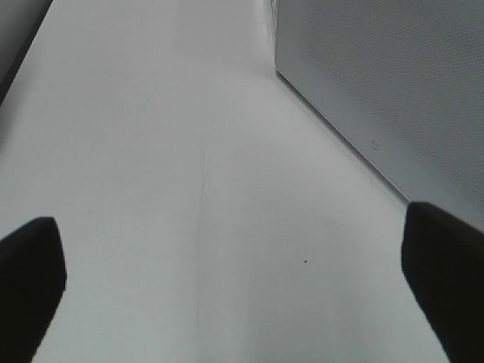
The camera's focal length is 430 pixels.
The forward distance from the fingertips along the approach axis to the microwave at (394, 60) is 248 millimetres.
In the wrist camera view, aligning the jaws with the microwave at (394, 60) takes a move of 133 millimetres right and 5 millimetres up.
